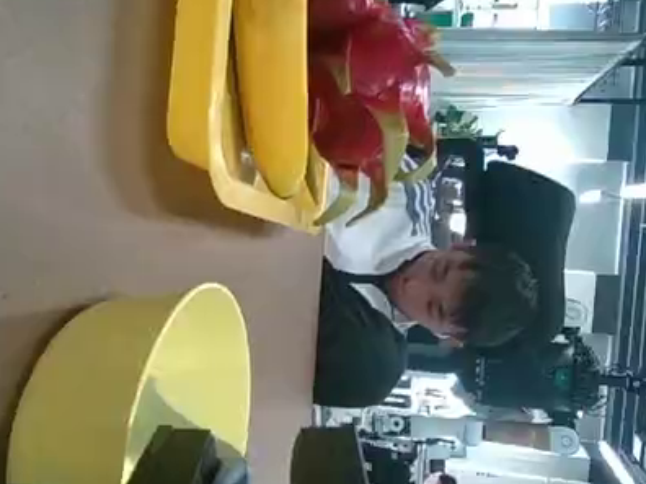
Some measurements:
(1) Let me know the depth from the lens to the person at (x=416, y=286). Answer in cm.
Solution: 112.7 centimeters
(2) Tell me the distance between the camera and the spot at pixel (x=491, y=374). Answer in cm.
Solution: 207.1 centimeters
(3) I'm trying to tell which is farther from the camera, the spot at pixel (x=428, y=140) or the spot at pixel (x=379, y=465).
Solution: the spot at pixel (x=379, y=465)
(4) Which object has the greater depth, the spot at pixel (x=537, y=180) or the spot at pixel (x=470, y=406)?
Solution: the spot at pixel (x=470, y=406)
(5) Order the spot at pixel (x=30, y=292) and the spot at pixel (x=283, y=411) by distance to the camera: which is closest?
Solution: the spot at pixel (x=30, y=292)
